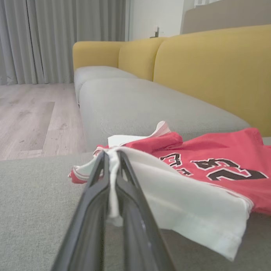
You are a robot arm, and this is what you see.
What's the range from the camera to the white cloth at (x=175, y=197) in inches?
4.8
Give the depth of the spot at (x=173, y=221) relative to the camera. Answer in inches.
4.8
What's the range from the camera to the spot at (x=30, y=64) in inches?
120.1
